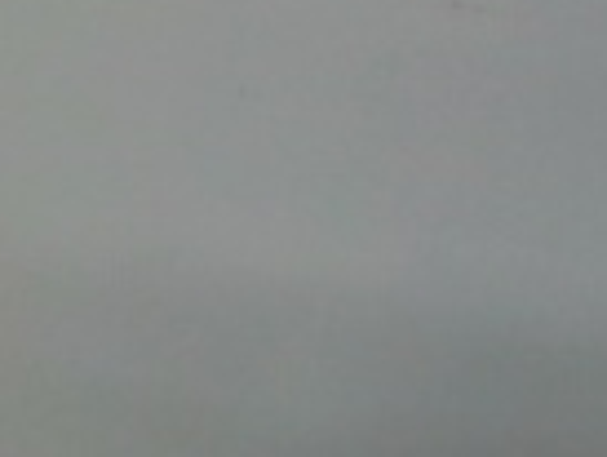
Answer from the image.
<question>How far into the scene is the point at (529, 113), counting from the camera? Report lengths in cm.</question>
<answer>21.9 cm</answer>
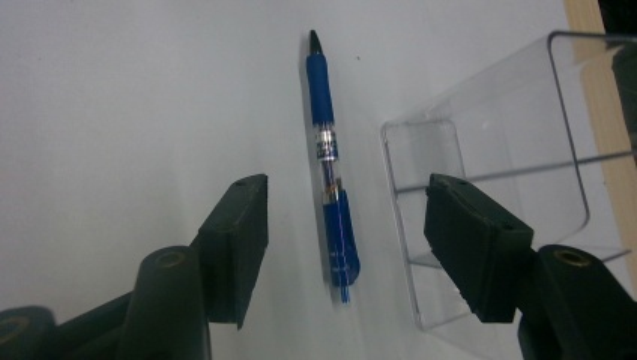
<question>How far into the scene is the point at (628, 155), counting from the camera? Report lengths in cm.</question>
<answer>31.5 cm</answer>
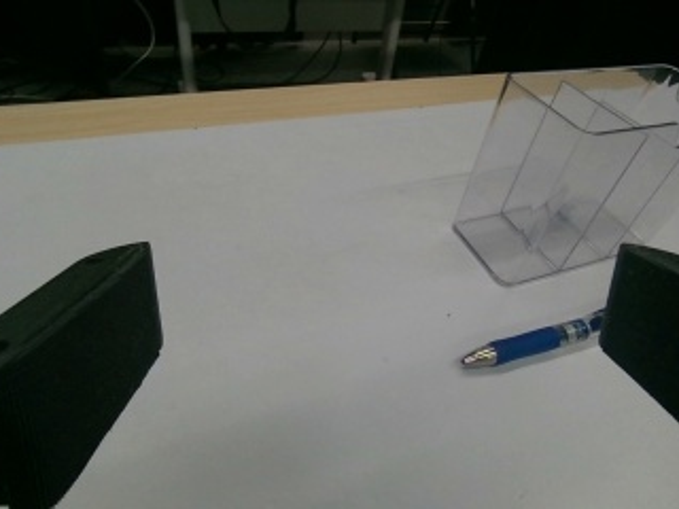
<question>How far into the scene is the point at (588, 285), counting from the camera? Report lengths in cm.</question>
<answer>27.3 cm</answer>
